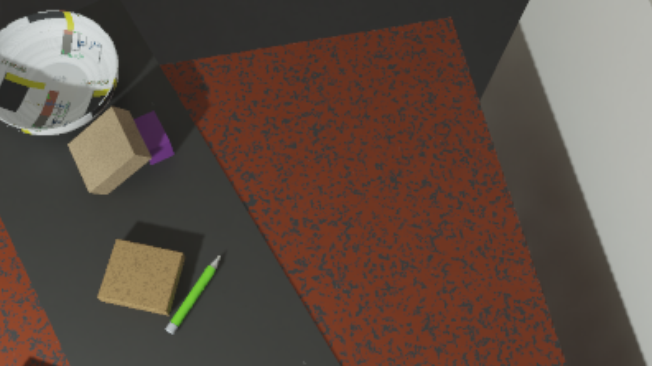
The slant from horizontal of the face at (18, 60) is 32 degrees.
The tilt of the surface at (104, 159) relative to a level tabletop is 32 degrees.
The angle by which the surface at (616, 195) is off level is 90 degrees.
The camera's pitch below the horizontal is 68 degrees.
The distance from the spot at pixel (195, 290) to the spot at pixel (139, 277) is 6.4 cm.
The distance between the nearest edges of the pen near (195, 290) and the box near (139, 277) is 0.6 cm.
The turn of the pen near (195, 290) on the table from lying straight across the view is 60 degrees.
